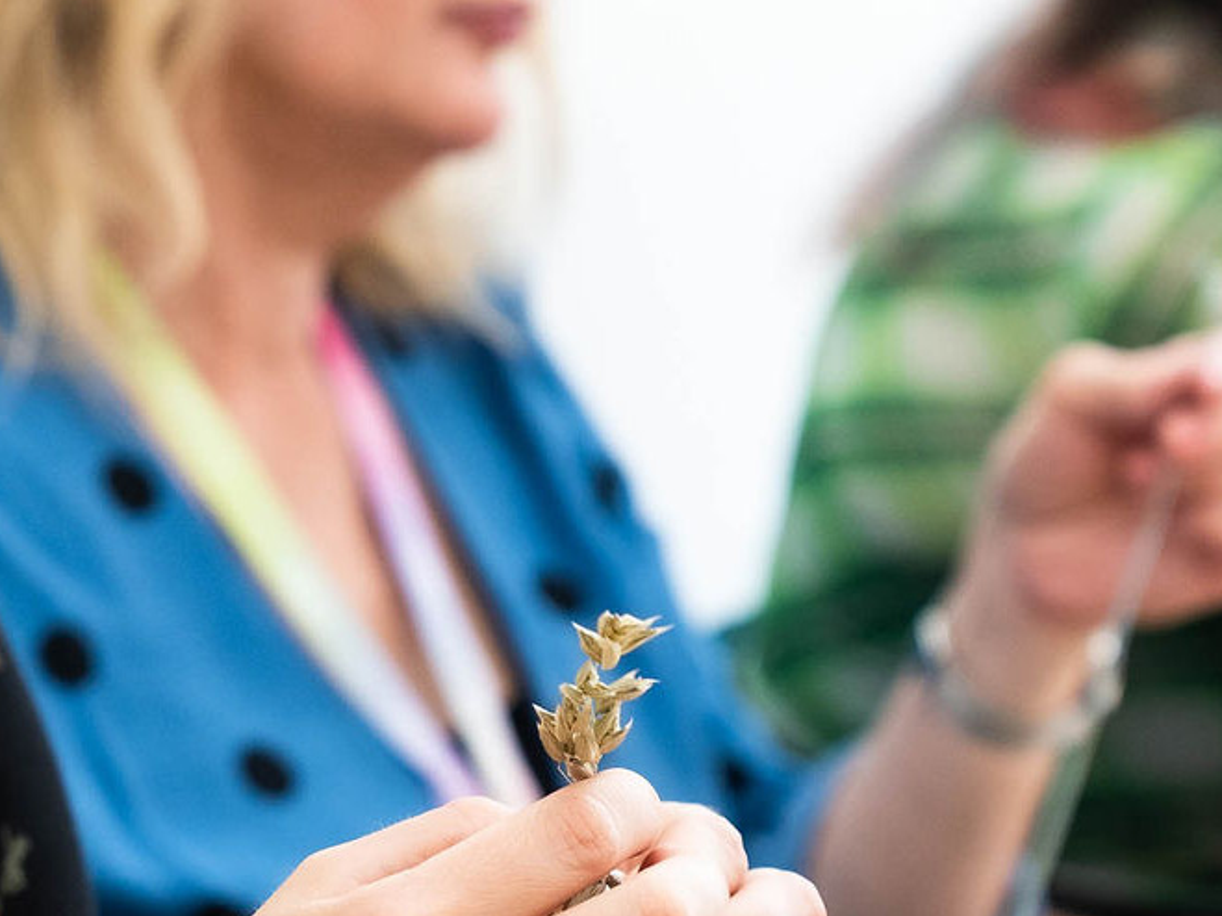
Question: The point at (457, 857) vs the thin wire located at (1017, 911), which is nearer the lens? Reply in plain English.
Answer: That's the point at (457, 857).

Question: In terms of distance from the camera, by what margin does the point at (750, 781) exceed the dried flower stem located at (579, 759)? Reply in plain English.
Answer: 0.83 meters behind.

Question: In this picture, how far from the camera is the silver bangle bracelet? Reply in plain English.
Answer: Maybe 1.59 meters.

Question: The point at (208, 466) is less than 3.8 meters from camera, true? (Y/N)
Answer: Y

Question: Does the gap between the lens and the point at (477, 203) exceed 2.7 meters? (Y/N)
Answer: N

